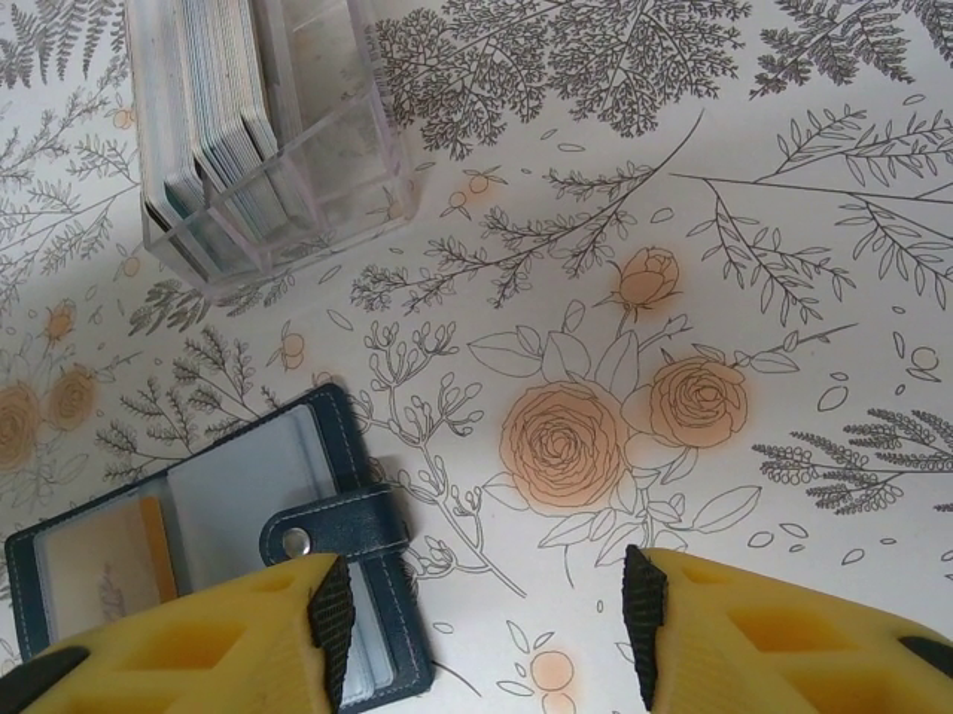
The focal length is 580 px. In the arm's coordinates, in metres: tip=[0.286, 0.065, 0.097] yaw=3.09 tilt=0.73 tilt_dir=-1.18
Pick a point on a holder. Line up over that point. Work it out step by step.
Holder: at (224, 499)
Spot straight below the gripper: (590, 531)
Offset right in the image ≈ -0.134 m
Offset up in the image ≈ 0.010 m
Image right, in the arm's axes = (cos(yaw), sin(yaw)) = (cos(3.09), sin(3.09)) = (-0.999, 0.052)
Image up, in the arm's axes = (-sin(yaw), cos(yaw)) = (-0.052, -0.999)
Move = offset right × image right + offset up × image up = -0.134 × (-0.999, 0.052) + 0.010 × (-0.052, -0.999) = (0.133, -0.017) m
Goal = tip + move = (0.286, 0.065) + (0.133, -0.017) = (0.419, 0.048) m
Distance to move = √(0.133² + (-0.017)²) = 0.134 m
Already lined up (within 0.02 m)? 0.134 ≥ 0.02, so no
